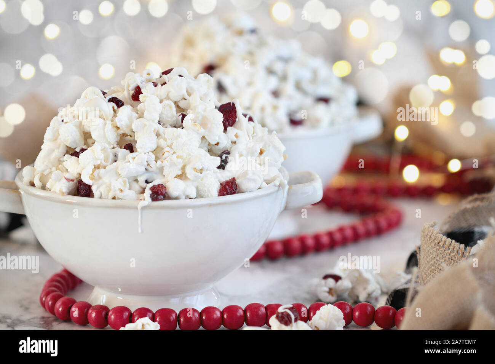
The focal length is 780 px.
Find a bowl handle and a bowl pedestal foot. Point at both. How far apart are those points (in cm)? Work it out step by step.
Bowl handle: pixel (303, 189), depth ≈ 43.6 cm
Bowl pedestal foot: pixel (155, 299), depth ≈ 42.6 cm
Difference in the image plane ≈ 10.2 cm
Depth difference = 43.6 − 42.6 = 1.0 cm
Total distance = √(difference in the image plane² + depth difference²) = √(10.2² + 1.0²) = 10.2 cm
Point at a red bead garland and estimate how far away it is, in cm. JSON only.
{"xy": [195, 316], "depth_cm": 41.5}
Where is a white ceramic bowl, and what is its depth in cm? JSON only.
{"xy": [328, 144], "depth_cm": 59.7}
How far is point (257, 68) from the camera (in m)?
0.60
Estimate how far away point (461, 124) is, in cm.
77.4
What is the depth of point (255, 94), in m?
0.58
